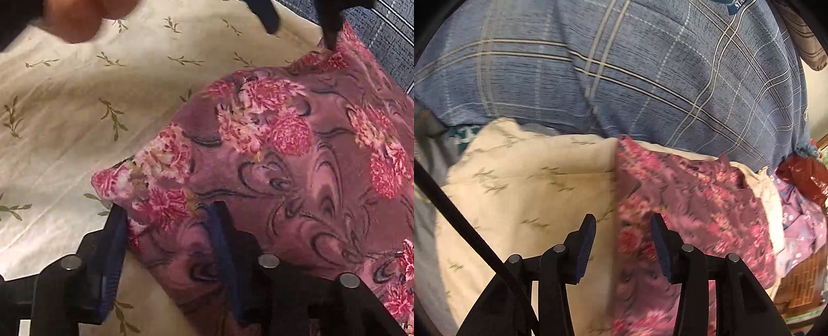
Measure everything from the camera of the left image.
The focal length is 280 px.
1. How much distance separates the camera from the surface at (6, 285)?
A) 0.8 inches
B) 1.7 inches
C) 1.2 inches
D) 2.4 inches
D
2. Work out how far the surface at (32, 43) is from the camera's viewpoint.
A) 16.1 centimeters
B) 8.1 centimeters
A
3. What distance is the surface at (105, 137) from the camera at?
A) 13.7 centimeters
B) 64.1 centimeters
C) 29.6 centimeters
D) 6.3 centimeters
A
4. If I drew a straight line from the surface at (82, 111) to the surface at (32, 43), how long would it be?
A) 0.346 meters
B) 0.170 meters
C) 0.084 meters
C
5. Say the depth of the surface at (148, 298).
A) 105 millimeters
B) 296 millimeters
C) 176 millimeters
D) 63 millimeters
A
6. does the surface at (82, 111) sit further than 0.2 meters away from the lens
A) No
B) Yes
A
